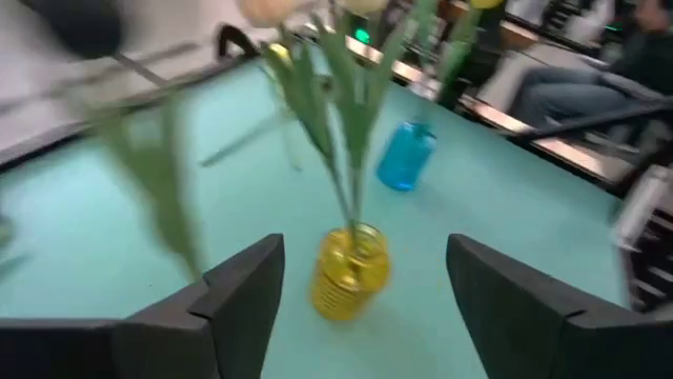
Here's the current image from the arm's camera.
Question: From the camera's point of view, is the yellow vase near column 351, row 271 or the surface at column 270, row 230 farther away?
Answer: the surface at column 270, row 230

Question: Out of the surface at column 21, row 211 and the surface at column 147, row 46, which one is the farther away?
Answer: the surface at column 147, row 46

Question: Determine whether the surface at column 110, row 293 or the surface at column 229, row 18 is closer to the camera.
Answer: the surface at column 110, row 293

